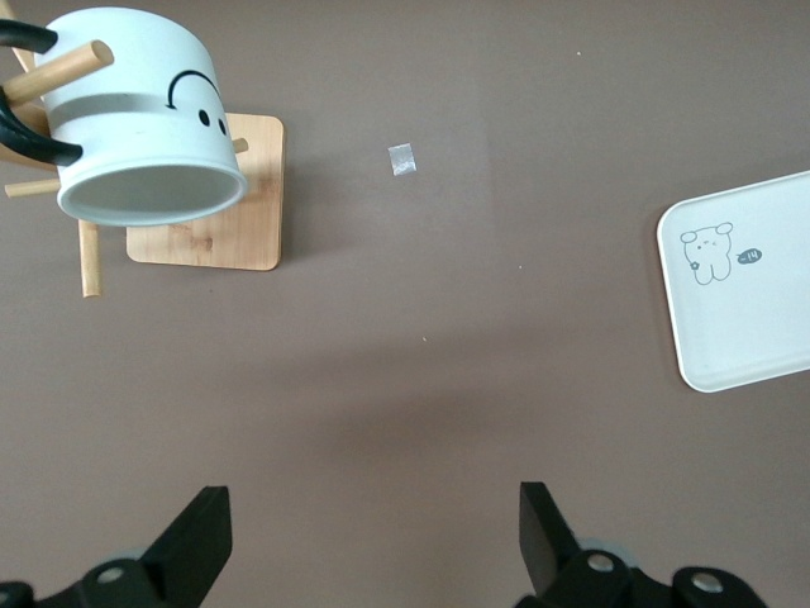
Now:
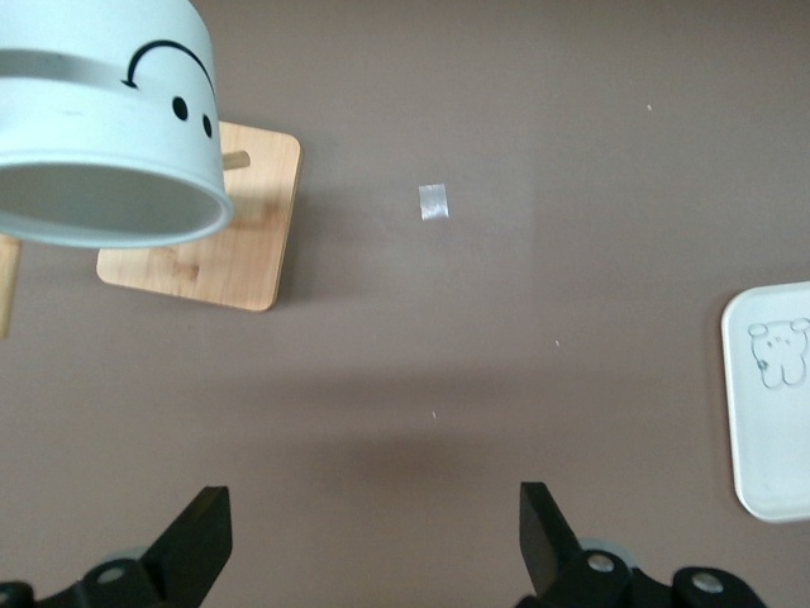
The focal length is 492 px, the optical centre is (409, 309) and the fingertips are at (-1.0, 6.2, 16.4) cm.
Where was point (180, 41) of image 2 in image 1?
[196, 68]
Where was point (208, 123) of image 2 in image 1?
[222, 125]
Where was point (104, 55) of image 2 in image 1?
[152, 89]
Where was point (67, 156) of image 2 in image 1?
[143, 161]
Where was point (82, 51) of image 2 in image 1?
[138, 89]
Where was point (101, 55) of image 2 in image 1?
[150, 89]
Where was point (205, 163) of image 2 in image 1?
[225, 154]
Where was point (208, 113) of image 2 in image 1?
[221, 117]
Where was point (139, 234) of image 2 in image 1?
[178, 212]
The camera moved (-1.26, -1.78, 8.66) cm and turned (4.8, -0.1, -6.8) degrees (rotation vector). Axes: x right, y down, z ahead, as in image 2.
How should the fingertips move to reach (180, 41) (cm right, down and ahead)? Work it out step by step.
Match in image 1: (196, 68)
Lens distortion: small
Without the rotation = (196, 68) rotated by (-4.8, 0.1, 6.8) degrees = (232, 95)
Parallax in y = 95 − 41 = 54 px
Pixels from centre = 95 − 309 = -214 px
Depth = (focal length × move down − pixels from centre × move ahead) ÷ parallax = (492 × (-1.78) − (-214) × 8.66) ÷ 54 = (-875.76 − (-1853.24)) ÷ 54 = 977.48 ÷ 54 = 18.1 cm
Right of the camera ≈ -8.5 cm
Down from the camera ≈ -10.0 cm
Offset = (right, down, depth) − fingertips = (-8.5, -10.0, 18.1) − (-1.0, 6.2, 16.4) = (-7.5, -16.2, 1.7) cm
Is that point where the fingertips would close? no
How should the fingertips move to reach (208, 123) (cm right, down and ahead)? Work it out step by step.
Match in image 1: (222, 125)
Lens distortion: small
Without the rotation = (222, 125) rotated by (-4.8, 0.1, 6.8) degrees = (248, 151)
Parallax in x = 248 − 208 = 40 px
Pixels from centre = 248 − 409 = -161 px
Depth = (focal length × move right − pixels from centre × move ahead) ÷ parallax = (492 × (-1.26) − (-161) × 8.66) ÷ 40 = (-619.92 − (-1394.26)) ÷ 40 = 774.34 ÷ 40 = 19.4 cm
Right of the camera = (x − centre x) × depth ÷ focal length = (208 − 409) × 19.4 ÷ 492 = -7.9 cm
Down from the camera = (y − centre y) × depth ÷ focal length = (123 − 309) × 19.4 ÷ 492 = -7.3 cm
Offset = (right, down, depth) − fingertips = (-7.9, -7.3, 19.4) − (-1.0, 6.2, 16.4) = (-6.9, -13.5, 3.0) cm
Is that point where the fingertips would close? no
